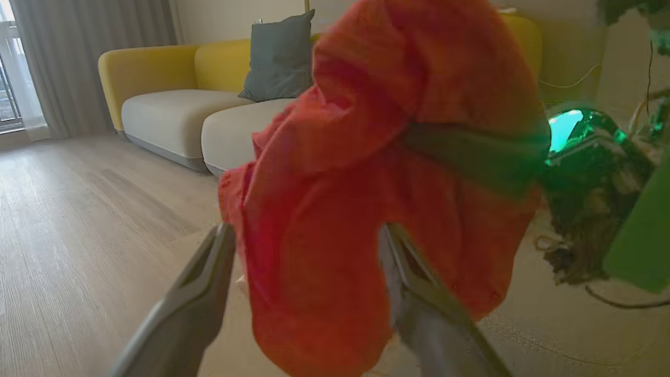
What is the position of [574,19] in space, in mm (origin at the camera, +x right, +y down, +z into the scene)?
(839, -593, 1317)

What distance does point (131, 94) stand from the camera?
2.48m

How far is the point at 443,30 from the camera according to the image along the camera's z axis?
0.442ft

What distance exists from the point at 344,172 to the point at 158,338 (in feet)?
0.33

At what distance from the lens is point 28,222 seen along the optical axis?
1.47 m

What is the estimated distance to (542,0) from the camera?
136.1 centimetres

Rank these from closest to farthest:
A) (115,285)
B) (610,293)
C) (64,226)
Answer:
(610,293) < (115,285) < (64,226)

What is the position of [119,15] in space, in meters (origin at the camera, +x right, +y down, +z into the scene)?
(-1.807, -1.451, 2.998)

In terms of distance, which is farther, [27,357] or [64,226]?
[64,226]

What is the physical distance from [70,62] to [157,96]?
1.22 m

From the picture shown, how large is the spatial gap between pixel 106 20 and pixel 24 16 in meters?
0.56

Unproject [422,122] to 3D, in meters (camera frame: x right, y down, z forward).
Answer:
(0.034, -0.026, 0.148)

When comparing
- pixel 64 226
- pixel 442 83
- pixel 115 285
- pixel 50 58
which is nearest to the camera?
pixel 442 83

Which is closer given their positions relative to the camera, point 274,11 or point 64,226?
point 64,226

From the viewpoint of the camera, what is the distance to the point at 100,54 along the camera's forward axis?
9.710 ft

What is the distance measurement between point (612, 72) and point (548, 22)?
0.34 meters

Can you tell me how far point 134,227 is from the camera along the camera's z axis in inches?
54.64

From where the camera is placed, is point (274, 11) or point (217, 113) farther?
point (274, 11)

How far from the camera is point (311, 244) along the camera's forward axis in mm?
159

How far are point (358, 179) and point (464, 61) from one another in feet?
0.20

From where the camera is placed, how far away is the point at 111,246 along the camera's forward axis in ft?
4.11

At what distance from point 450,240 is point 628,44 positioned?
1708mm

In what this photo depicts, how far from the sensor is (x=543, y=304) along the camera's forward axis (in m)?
0.40
